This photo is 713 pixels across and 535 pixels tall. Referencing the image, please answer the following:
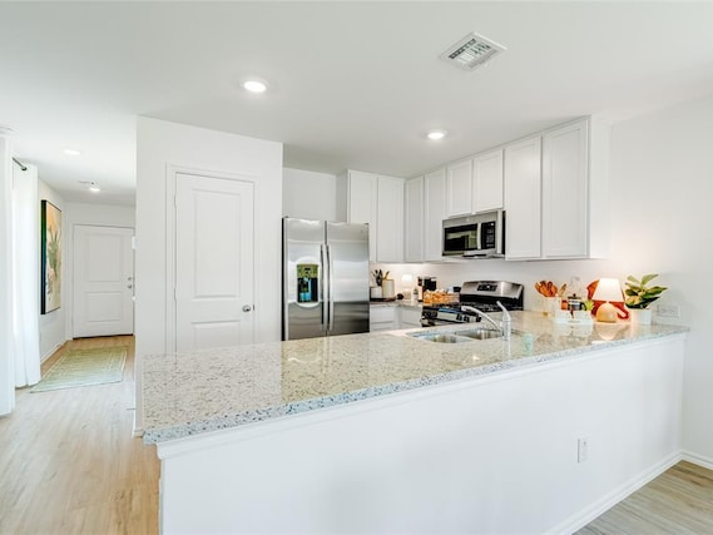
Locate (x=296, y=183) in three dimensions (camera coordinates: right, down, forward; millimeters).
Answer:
(-666, -945, 4246)

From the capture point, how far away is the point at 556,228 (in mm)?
2887

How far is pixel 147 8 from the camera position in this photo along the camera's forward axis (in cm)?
162

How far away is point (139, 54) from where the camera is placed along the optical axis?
197 cm

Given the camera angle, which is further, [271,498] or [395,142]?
[395,142]

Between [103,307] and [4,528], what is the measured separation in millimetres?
5806

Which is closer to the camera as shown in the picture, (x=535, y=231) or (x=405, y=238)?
(x=535, y=231)

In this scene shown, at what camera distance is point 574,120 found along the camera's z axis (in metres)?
2.72

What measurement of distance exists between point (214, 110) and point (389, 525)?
2669mm

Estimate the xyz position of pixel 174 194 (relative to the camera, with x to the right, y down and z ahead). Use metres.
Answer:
(-1.39, -0.56, 2.95)

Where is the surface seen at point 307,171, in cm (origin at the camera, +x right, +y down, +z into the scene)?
(-54, -110, 428)

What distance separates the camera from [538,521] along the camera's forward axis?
5.60 ft

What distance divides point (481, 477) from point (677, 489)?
1553 mm

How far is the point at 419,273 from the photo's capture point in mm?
4919

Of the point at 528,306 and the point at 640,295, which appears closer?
the point at 640,295

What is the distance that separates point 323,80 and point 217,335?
6.93ft

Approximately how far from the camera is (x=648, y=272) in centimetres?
263

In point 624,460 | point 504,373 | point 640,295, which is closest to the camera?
point 504,373

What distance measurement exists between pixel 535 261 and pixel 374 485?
2.83 meters

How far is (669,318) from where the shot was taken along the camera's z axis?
8.26 feet

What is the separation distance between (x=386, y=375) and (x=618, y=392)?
5.09ft

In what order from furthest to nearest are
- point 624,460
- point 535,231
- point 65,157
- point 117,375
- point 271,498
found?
point 117,375
point 65,157
point 535,231
point 624,460
point 271,498

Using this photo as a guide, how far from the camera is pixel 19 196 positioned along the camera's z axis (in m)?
3.98
